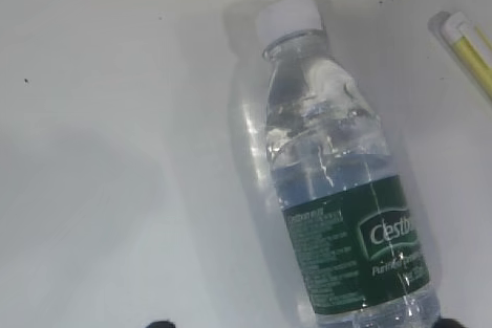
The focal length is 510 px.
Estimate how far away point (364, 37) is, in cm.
28.4
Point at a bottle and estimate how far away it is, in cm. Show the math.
Position in the image: (372, 298)
Edges: (279, 200), (393, 164)
Size in pixels = sqrt((393 - 279)^2 + (200 - 164)^2) = 120 px
Physical size: about 5.6 cm
Depth = focal length * physical size / size in pixels = 510 * 5.6 / 120 = 23.8 cm
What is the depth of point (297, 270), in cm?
28.3
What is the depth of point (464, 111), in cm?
28.8
